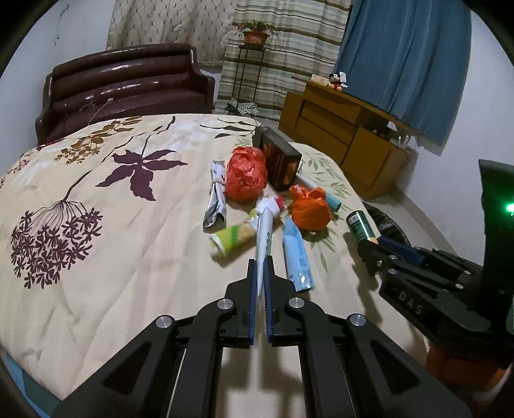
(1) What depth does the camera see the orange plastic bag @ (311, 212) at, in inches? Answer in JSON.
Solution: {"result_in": 7}
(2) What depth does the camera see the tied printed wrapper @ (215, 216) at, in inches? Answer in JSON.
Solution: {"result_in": 7}
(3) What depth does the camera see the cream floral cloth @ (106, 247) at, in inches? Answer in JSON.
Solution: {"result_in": 5}
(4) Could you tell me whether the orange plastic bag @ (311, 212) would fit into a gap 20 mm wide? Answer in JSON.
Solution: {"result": false}
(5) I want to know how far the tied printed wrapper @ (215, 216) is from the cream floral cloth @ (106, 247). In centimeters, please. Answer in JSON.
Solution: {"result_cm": 11}
